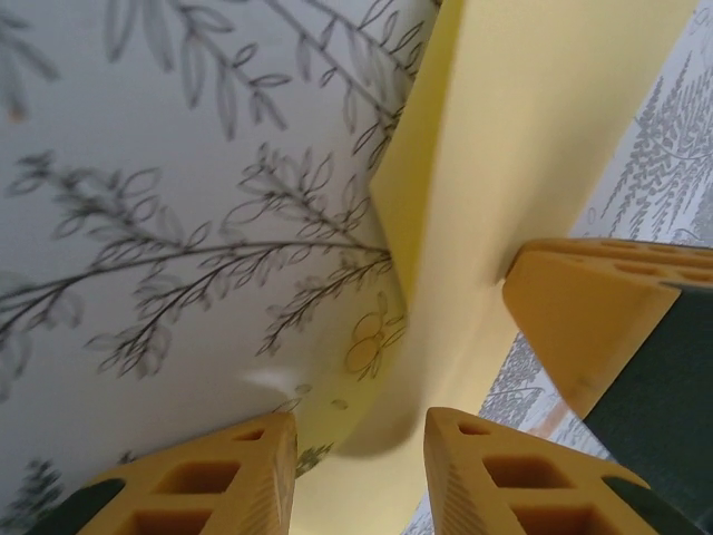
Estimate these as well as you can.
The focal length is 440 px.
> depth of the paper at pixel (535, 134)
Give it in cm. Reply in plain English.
Estimated at 10.6 cm.
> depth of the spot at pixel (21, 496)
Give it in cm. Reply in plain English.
Estimated at 6.3 cm.
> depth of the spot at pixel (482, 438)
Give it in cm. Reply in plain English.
Estimated at 7.5 cm.
